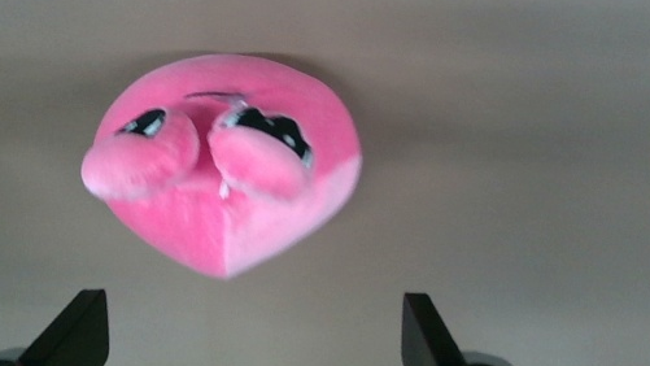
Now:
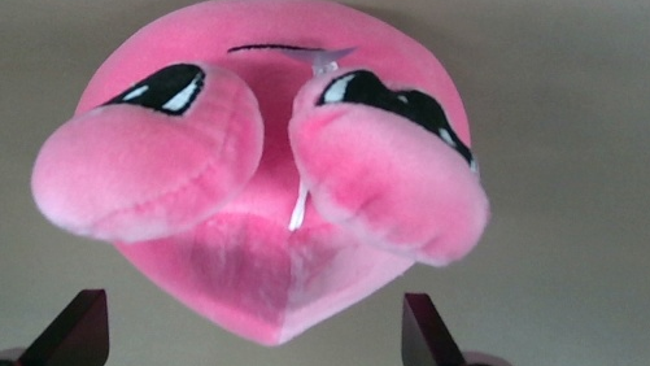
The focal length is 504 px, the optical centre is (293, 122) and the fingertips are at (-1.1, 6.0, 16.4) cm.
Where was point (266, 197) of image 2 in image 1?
[208, 180]
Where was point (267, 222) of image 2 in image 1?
[209, 194]
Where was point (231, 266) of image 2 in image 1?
[192, 223]
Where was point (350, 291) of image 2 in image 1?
[271, 239]
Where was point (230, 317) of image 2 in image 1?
[197, 260]
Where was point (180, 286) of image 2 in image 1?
[165, 241]
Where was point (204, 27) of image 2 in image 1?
[170, 83]
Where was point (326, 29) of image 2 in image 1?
[243, 80]
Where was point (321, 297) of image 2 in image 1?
[249, 241]
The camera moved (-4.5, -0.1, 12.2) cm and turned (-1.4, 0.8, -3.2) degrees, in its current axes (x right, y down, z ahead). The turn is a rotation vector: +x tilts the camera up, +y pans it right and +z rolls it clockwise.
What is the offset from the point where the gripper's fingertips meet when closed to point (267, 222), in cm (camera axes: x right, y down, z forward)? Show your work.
Match in image 1: (209, 194)
Lens distortion: small
Corrected for the turn = (209, 194) rotated by (1.4, -0.8, 3.2) degrees = (198, 177)
Disparity in x = 198 − 267 = -69 px
Pixels from centre = 198 − 293 = -95 px
Depth = (focal length × move right − pixels from centre × move ahead) / disparity = (504 × (-4.5) − (-95) × 12.2) / (-69) = (-2268 − (-1159)) / (-69) = -1109 / (-69) = 16.1 cm
Right of the camera = (x − centre x) × depth / focal length = (267 − 293) × 16.1 / 504 = -0.8 cm
Down from the camera = (y − centre y) × depth / focal length = (222 − 122) × 16.1 / 504 = 3.2 cm
Offset = (right, down, depth) − fingertips = (-0.8, 3.2, 16.1) − (-1.1, 6.0, 16.4) = (0.3, -2.8, -0.3) cm
Between the fingers? no
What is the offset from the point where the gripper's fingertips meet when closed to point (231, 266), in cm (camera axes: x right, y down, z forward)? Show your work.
Match in image 1: (192, 223)
Lens distortion: small
Corrected for the turn = (192, 223) rotated by (1.4, -0.8, 3.2) degrees = (180, 205)
Disparity in y = 205 − 266 = -61 px
Pixels from centre = 205 − 122 = 83 px
Depth = (focal length × move down − pixels from centre × move ahead) / disparity = (504 × (-0.1) − 83 × 12.2) / (-61) = (-50.4 − 1012.6) / (-61) = -1063 / (-61) = 17.4 cm
Right of the camera = (x − centre x) × depth / focal length = (231 − 293) × 17.4 / 504 = -2.1 cm
Down from the camera = (y − centre y) × depth / focal length = (266 − 122) × 17.4 / 504 = 5.0 cm
Offset = (right, down, depth) − fingertips = (-2.1, 5.0, 17.4) − (-1.1, 6.0, 16.4) = (-1.0, -1.0, 1.0) cm
Between the fingers? maybe
